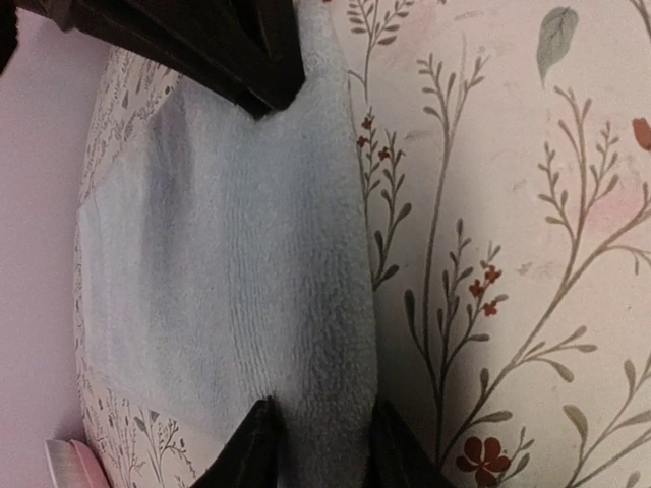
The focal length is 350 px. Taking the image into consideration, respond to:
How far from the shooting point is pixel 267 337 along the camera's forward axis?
114 millimetres

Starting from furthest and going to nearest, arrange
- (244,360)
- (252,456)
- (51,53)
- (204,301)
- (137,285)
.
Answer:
(51,53) > (137,285) > (204,301) > (244,360) > (252,456)

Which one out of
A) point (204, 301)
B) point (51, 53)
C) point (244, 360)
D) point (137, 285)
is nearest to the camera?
point (244, 360)

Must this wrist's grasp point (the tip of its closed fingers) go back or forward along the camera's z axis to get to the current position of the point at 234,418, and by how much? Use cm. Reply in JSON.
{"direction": "forward", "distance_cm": 3.4}

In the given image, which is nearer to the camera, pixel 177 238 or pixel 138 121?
pixel 177 238

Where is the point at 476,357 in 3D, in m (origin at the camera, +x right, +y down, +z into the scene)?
(0.039, 0.030, 0.079)

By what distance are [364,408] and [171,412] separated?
0.475 feet

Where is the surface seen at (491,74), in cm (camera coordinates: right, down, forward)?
(4.7, -4.6, 8.1)

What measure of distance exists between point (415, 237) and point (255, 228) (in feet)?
0.189

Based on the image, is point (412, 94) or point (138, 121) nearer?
point (412, 94)

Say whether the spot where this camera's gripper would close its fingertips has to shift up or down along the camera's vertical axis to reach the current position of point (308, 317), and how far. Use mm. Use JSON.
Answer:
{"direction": "up", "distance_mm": 28}

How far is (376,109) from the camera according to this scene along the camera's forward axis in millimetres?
106

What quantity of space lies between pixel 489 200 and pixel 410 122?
1.34 inches

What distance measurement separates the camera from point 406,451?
0.210ft

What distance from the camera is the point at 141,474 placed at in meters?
0.221

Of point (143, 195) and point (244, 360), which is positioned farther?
point (143, 195)

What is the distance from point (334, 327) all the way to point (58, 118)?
56.3 centimetres

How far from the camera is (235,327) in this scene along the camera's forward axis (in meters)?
0.128

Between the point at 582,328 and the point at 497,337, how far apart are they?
22 mm

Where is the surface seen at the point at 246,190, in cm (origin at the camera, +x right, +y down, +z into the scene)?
(-2.9, -1.8, 12.8)

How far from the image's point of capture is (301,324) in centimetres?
10.4

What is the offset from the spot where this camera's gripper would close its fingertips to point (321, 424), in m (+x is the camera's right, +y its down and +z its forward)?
(-0.001, 0.003, -0.001)

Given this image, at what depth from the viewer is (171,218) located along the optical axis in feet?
0.560

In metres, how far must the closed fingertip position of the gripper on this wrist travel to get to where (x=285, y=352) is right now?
0.024

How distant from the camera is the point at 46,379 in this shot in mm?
364

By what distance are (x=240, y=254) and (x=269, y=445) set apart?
0.070 m

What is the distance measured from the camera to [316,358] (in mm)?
99
